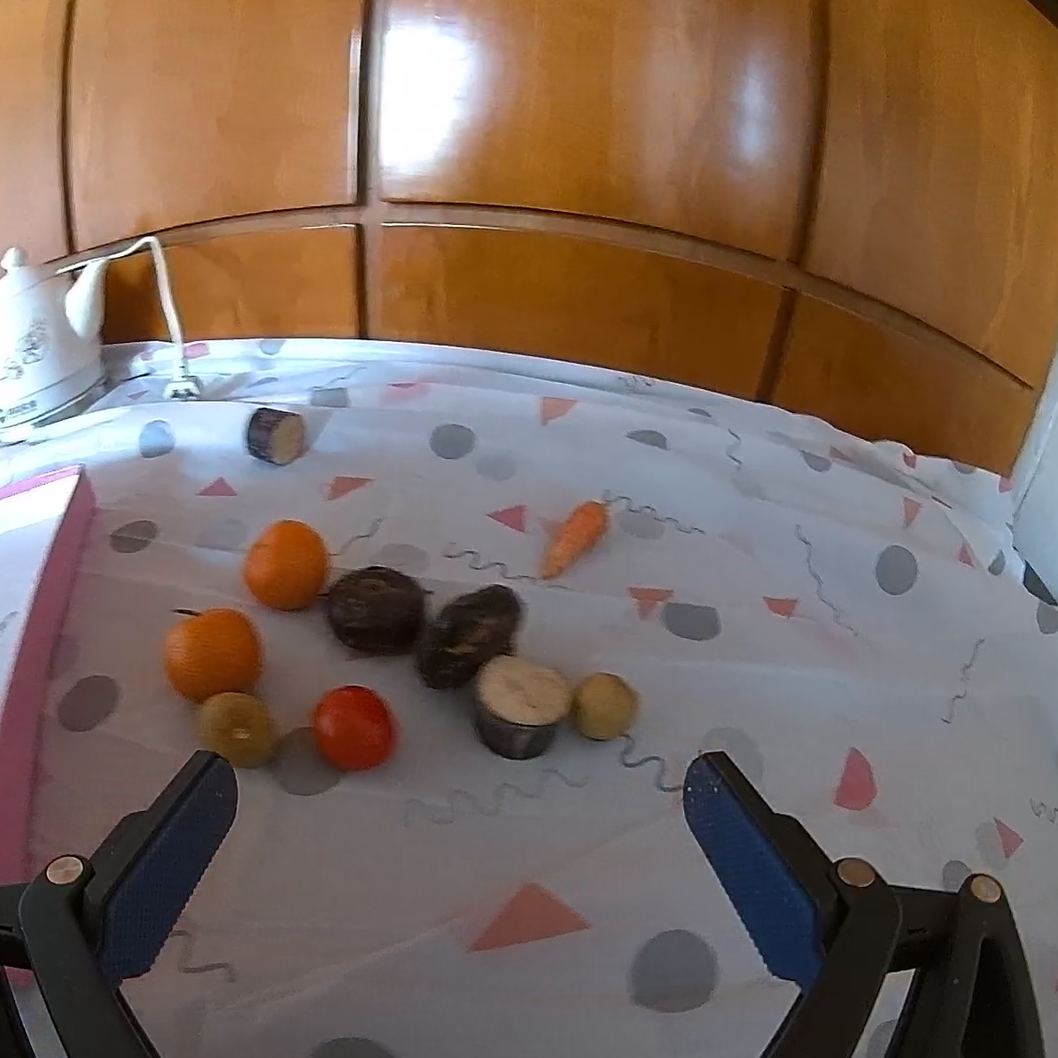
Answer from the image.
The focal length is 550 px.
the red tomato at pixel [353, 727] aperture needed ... 0.03 metres.
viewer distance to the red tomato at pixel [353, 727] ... 0.18 metres.
